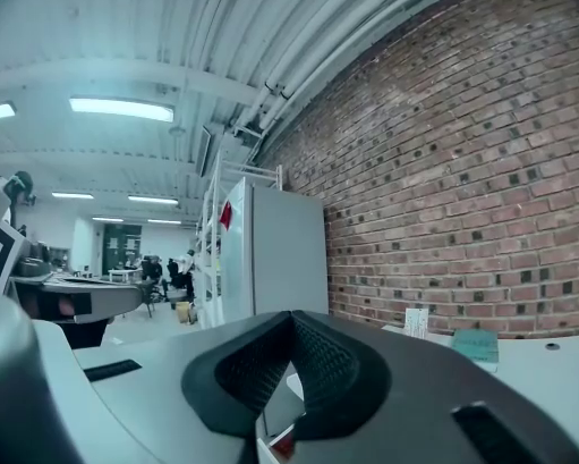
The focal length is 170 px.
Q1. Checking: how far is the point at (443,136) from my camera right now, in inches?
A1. About 21.1 in from the camera.

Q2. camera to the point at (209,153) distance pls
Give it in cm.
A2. Depth: 221.5 cm.

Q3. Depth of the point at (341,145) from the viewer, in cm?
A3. I'd estimate 105.9 cm.

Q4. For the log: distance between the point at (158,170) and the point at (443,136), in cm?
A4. 402.8 cm or so.

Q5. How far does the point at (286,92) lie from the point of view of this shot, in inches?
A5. Maybe 48.2 in.

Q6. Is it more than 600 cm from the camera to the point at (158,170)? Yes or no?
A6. No

